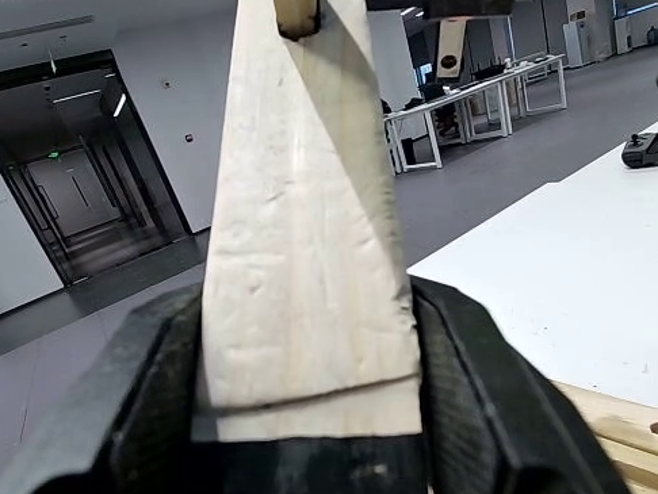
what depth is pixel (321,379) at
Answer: approximately 2.6 in
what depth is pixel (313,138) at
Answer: approximately 3.5 in
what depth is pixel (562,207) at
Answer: approximately 24.8 in
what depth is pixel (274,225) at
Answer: approximately 3.2 in
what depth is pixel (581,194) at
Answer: approximately 25.7 in
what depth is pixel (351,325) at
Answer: approximately 2.7 in
